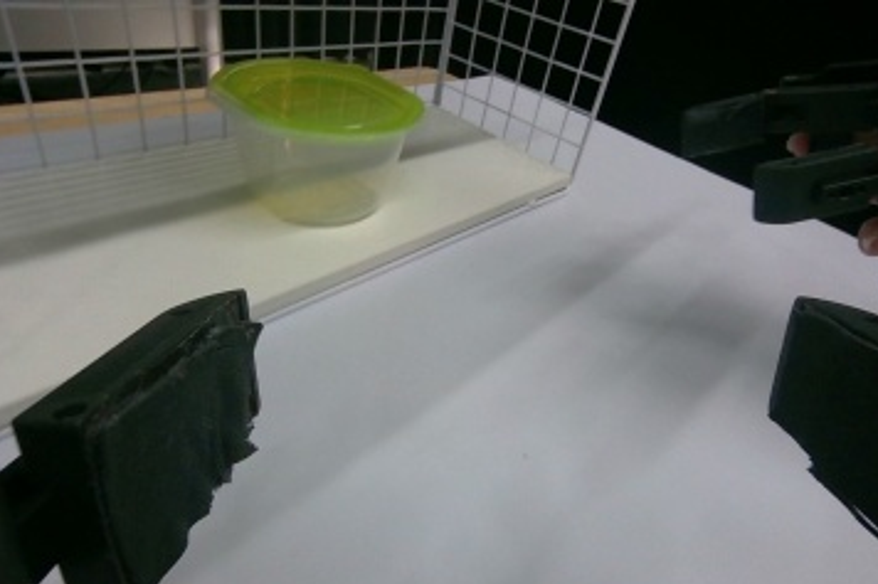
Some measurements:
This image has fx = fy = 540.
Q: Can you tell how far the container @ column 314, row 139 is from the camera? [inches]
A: 9.7 in
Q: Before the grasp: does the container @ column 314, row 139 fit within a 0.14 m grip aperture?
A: Yes
